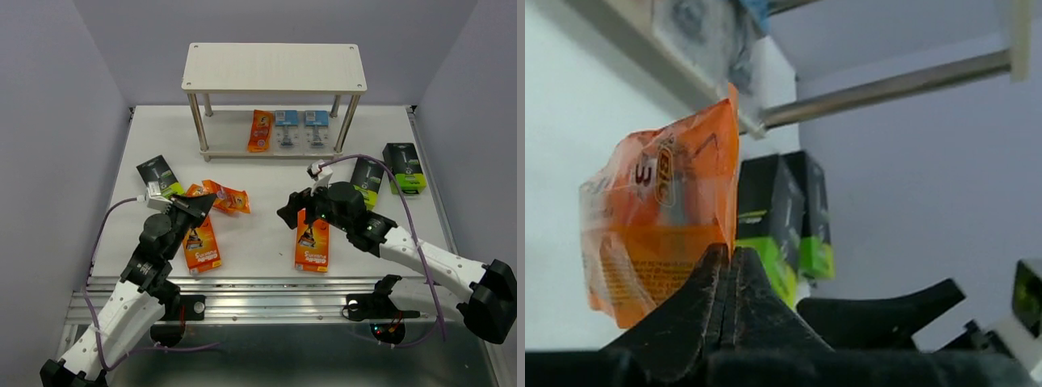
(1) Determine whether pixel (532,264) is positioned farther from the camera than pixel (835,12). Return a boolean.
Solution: false
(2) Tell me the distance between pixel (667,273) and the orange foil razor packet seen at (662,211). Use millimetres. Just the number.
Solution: 19
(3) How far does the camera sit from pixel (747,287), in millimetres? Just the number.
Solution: 108
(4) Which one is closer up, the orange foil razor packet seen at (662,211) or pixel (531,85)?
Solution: orange foil razor packet seen at (662,211)
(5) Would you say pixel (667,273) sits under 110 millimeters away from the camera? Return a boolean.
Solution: false
